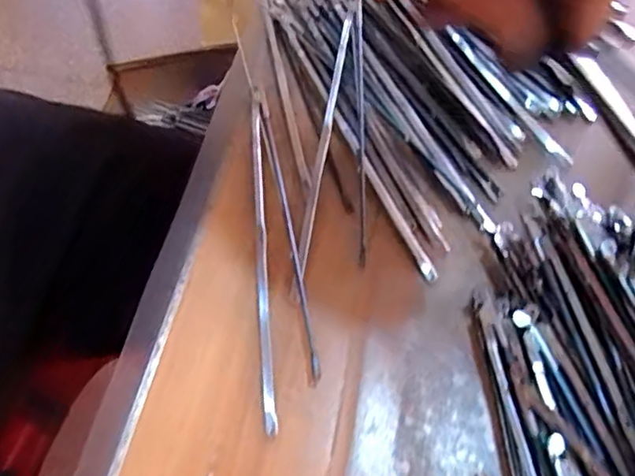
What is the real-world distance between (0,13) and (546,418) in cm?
144.8

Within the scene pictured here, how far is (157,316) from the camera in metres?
0.274

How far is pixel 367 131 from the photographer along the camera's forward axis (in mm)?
322

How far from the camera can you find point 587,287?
9.86 inches

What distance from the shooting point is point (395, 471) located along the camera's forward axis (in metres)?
0.243

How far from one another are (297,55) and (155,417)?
0.211m

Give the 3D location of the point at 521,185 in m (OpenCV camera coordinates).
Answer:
(0.103, -0.027, 0.307)

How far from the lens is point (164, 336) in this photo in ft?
0.881

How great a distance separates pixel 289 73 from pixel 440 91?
0.281 feet

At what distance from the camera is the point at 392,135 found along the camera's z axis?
322 millimetres

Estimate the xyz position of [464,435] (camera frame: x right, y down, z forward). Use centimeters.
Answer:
(6.1, 8.1, 24.9)

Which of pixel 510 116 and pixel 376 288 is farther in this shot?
pixel 510 116

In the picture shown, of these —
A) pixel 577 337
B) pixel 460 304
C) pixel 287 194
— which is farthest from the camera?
pixel 287 194

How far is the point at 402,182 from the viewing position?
12.09 inches

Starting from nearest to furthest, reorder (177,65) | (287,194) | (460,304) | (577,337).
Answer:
(577,337) → (460,304) → (287,194) → (177,65)

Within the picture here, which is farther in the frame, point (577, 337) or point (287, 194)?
point (287, 194)

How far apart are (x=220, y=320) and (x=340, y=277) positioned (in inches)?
2.34

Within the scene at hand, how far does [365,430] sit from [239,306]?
7.9 cm

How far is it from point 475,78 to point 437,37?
1.32 inches

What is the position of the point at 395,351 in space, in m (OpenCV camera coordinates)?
(0.035, 0.050, 0.268)

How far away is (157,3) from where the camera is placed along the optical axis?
1.320 metres

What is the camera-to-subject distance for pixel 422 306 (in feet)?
0.918

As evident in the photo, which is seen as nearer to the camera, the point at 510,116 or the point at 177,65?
the point at 510,116
